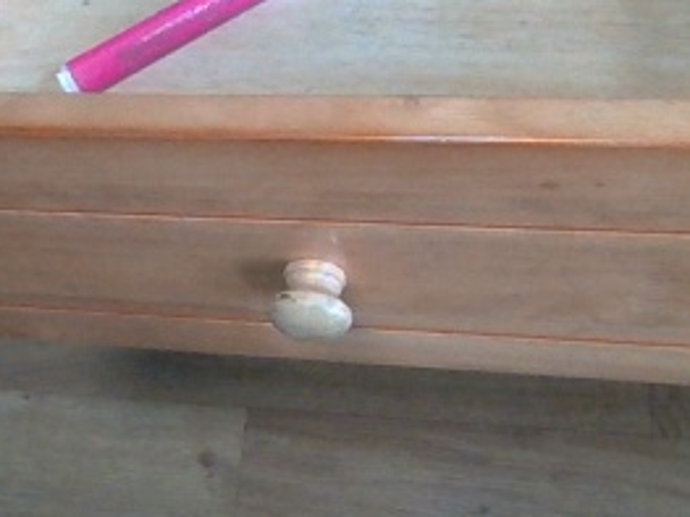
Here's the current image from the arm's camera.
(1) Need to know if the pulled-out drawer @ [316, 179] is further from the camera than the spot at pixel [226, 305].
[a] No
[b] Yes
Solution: a
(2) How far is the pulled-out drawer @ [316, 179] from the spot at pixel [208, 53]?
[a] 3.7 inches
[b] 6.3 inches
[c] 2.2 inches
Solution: b
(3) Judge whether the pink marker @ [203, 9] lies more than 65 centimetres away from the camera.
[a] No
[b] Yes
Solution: a
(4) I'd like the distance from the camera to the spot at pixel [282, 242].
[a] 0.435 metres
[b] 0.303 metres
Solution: b
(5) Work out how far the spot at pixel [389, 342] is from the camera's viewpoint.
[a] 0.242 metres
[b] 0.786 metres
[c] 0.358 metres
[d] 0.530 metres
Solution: c
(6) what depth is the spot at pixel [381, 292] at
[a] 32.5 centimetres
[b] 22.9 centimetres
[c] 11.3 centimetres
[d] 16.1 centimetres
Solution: a
